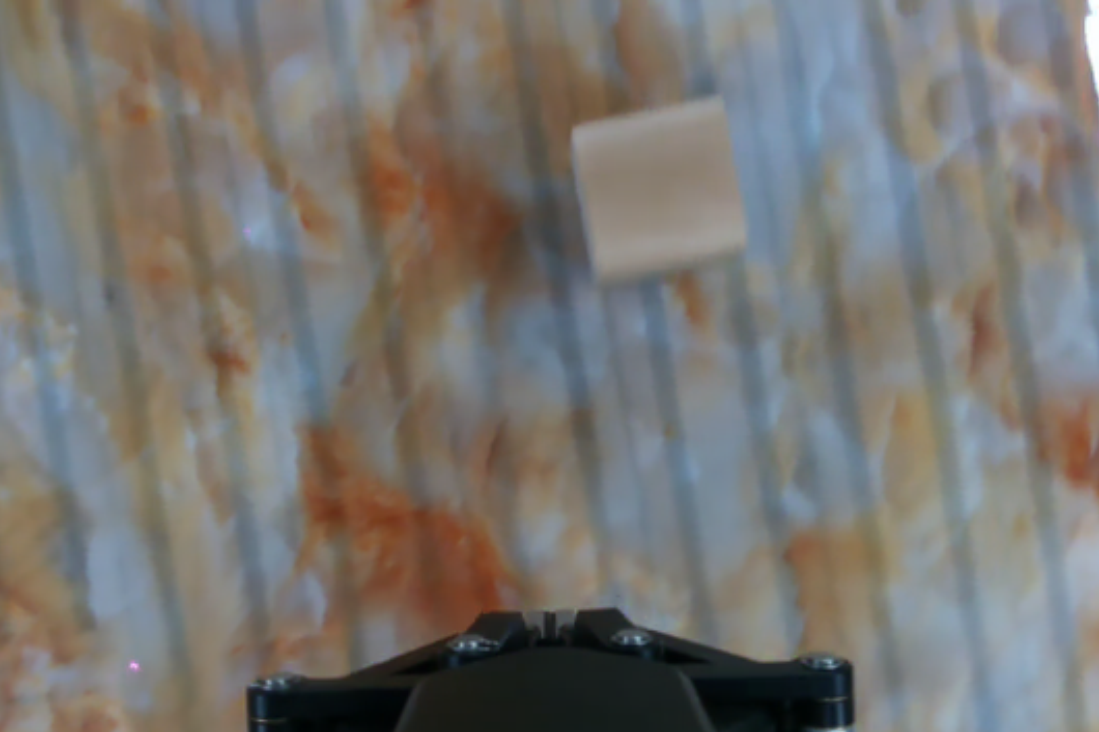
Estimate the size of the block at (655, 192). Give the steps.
Real size ≈ 6.3 cm
Opposite edges: (580, 207), (737, 176)
Size in the image = √((737 − 580)² + (207 − 176)²) = 160 px
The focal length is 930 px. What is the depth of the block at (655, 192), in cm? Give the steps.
Depth = focal length × real size ÷ size in the image = 930 × 6.3 ÷ 160 = 36.6 cm
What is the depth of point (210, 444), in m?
0.432
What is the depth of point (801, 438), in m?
0.429
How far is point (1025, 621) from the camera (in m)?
0.428
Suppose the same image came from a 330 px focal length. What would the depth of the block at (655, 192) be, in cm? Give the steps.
Depth = focal length × real size ÷ size in the image = 330 × 6.3 ÷ 160 = 13.0 cm
